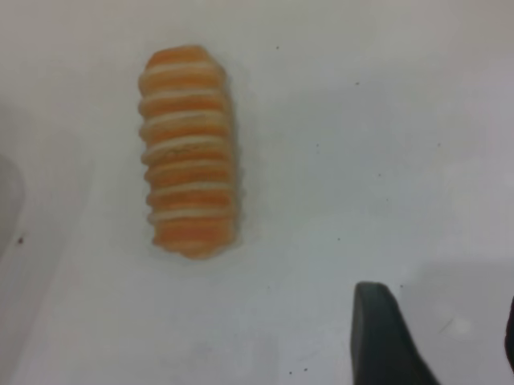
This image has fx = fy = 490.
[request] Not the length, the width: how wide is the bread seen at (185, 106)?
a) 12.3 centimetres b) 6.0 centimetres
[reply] b) 6.0 centimetres
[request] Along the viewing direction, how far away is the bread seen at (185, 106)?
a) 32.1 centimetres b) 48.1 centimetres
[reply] a) 32.1 centimetres
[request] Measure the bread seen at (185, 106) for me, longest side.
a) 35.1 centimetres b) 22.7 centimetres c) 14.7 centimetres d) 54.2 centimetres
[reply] c) 14.7 centimetres
